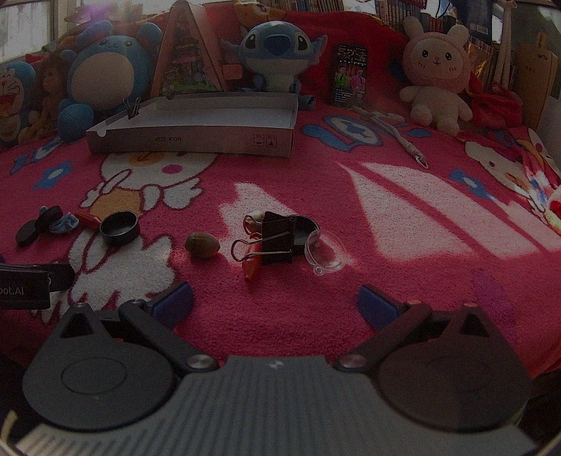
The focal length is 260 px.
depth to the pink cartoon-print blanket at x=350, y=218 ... 8 inches
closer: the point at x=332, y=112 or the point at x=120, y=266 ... The point at x=120, y=266
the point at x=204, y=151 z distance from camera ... 12 inches
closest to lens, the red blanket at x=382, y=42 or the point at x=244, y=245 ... The point at x=244, y=245
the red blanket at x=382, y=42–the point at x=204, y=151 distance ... 20 inches
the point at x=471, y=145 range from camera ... 15 inches
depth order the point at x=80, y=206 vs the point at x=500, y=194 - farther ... The point at x=500, y=194
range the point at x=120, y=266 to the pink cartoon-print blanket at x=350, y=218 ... 7 inches
